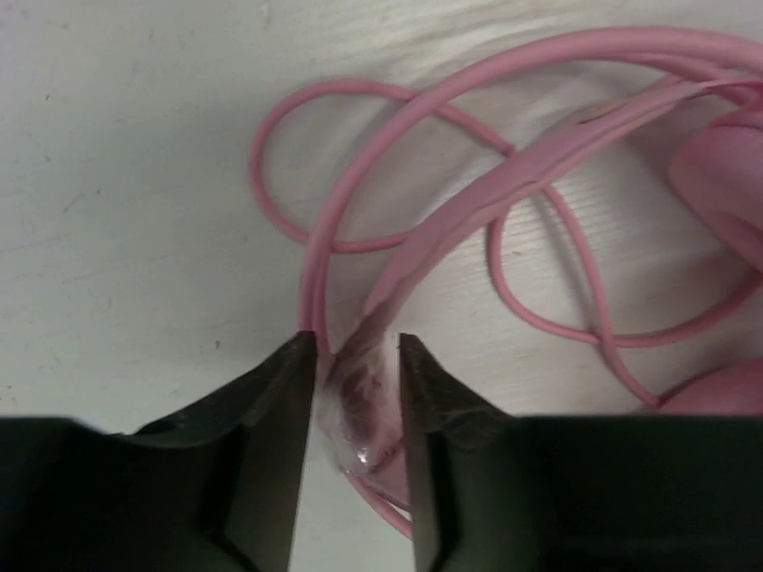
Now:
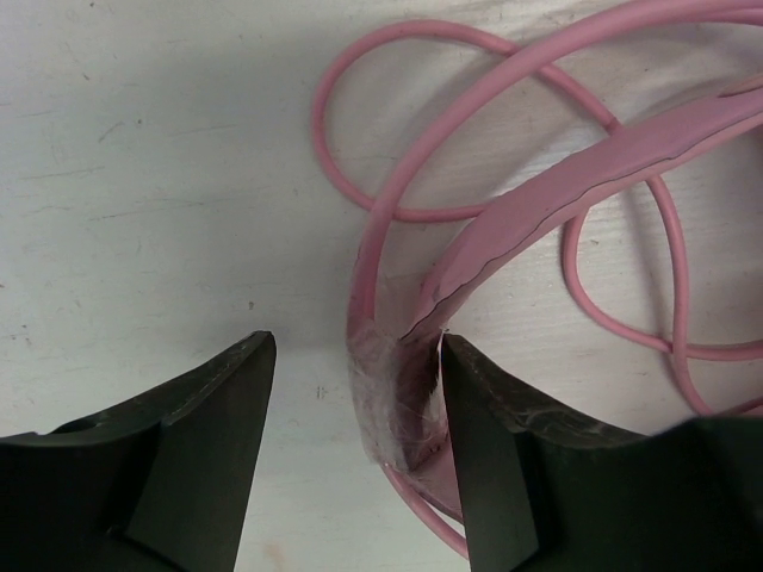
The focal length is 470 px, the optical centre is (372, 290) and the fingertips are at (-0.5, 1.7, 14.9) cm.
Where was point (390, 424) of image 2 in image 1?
[343, 434]
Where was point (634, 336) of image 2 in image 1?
[568, 333]
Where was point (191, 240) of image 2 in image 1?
[156, 291]
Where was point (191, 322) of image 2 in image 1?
[163, 366]
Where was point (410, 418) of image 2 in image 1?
[361, 425]
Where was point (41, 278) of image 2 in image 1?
[21, 340]
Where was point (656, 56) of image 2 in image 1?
[539, 89]
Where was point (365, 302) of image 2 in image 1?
[313, 325]
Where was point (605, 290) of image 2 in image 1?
[533, 294]
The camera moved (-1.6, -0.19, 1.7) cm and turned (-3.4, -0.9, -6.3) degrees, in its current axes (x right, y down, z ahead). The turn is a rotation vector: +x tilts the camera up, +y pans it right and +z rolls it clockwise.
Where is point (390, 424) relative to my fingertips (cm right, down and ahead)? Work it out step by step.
In image 1: (343, 434)
Lens distortion: small
With the camera's turn undone = (343, 434) rotated by (3.4, 0.9, 6.3) degrees = (337, 400)
Parallax in x = 337 - 390 = -53 px
Pixels from centre = 337 - 372 = -35 px
Depth = (focal length · move right - pixels from centre · move ahead) / parallax = (470 · (-1.6) - (-35) · 1.7) / (-53) = (-752 - (-59.5)) / (-53) = -692.5 / (-53) = 13.1 cm
Right of the camera = (x - centre x) · depth / focal length = (390 - 372) · 13.1 / 470 = 0.5 cm
Down from the camera = (y - centre y) · depth / focal length = (424 - 290) · 13.1 / 470 = 3.7 cm
Offset = (right, down, depth) - fingertips = (0.5, 3.7, 13.1) - (-0.5, 1.7, 14.9) = (1.0, 2.0, -1.8) cm
Would the fingertips close on that exact spot? maybe
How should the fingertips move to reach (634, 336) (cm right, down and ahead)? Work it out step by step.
In image 1: (568, 333)
Lens distortion: small
With the camera's turn undone = (568, 333) rotated by (3.4, 0.9, 6.3) degrees = (571, 327)
Parallax in x = 571 - 634 = -63 px
Pixels from centre = 571 - 372 = 199 px
Depth = (focal length · move right - pixels from centre · move ahead) / parallax = (470 · (-1.6) - 199 · 1.7) / (-63) = (-752 - 338.3) / (-63) = -1090.3 / (-63) = 17.3 cm
Right of the camera ≈ 9.8 cm
Down from the camera ≈ 1.7 cm
Offset = (right, down, depth) - fingertips = (9.8, 1.7, 17.3) - (-0.5, 1.7, 14.9) = (10.3, 0.0, 2.4) cm
Would the fingertips close on that exact spot? no
